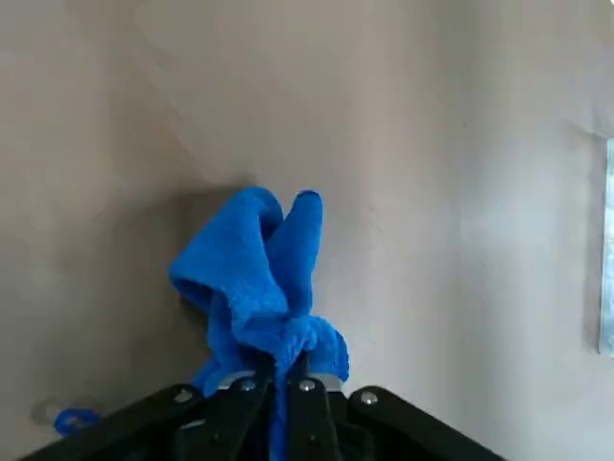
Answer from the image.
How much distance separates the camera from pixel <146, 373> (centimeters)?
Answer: Approx. 17.5 cm
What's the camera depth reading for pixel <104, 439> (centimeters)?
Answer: Approx. 8.6 cm
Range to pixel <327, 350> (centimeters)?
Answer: Approx. 13.6 cm
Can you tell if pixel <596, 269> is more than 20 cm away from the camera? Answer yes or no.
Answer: Yes
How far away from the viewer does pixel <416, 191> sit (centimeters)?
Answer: Approx. 30.1 cm
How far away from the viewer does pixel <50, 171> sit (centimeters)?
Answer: Approx. 15.7 cm
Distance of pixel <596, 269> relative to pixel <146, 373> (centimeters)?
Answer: Approx. 62.0 cm
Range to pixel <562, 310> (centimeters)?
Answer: Approx. 46.3 cm
